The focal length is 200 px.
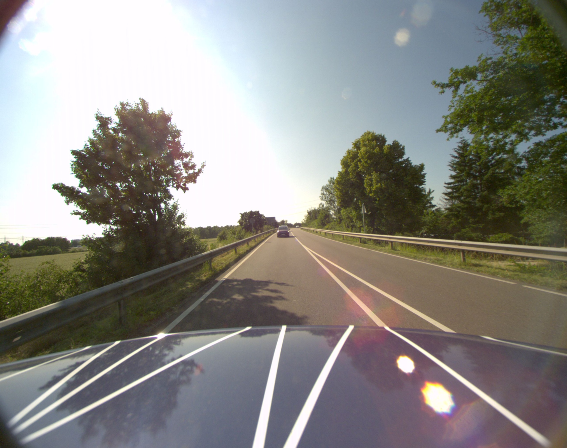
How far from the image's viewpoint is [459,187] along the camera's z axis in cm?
3116

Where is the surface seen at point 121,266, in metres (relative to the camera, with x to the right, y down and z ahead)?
(-5.75, 1.42, 7.03)

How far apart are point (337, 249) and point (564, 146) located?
9620 mm

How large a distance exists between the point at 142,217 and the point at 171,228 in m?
1.34

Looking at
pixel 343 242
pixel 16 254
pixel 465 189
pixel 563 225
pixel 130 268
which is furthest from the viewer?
pixel 16 254

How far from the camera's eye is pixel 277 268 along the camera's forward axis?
7.83 m

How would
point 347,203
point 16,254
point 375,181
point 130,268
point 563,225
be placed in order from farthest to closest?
point 16,254
point 347,203
point 375,181
point 563,225
point 130,268

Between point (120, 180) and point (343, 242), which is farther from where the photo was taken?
point (343, 242)

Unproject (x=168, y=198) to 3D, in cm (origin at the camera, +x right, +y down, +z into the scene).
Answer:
(-501, -117, 857)

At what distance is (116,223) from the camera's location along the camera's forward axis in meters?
7.61

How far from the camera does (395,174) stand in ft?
54.8

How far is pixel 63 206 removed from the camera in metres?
7.01

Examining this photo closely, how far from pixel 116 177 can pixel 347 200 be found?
18529mm

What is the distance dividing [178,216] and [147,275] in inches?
156

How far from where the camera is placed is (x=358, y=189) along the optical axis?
1768 cm

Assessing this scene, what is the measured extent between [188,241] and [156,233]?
1407mm

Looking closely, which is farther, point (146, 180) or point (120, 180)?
point (146, 180)

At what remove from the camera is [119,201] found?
8.22 m

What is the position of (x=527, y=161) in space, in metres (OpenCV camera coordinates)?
(9.66, -2.59, 7.91)

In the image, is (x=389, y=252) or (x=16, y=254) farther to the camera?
(x=16, y=254)

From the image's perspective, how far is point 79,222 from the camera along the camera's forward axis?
7690 mm

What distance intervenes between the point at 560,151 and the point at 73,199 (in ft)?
57.3

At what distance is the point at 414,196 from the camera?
16.8 meters
